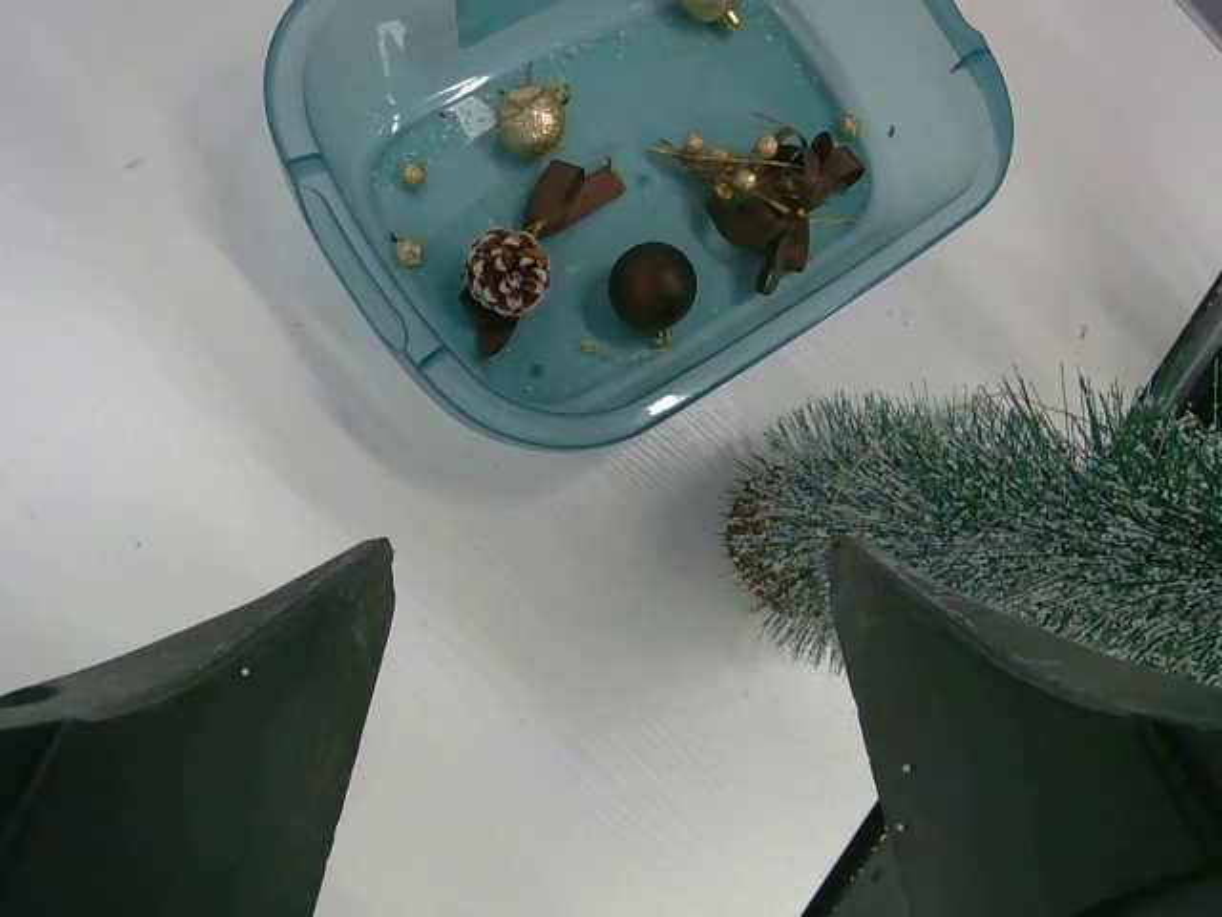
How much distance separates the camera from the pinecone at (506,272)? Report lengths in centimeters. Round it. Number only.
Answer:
37
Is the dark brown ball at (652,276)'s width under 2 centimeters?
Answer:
no
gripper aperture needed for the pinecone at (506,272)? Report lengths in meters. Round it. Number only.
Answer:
0.04
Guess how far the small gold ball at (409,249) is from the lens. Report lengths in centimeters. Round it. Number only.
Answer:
39
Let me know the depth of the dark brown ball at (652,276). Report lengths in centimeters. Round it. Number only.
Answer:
39
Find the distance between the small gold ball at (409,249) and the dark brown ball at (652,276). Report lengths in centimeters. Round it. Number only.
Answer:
13
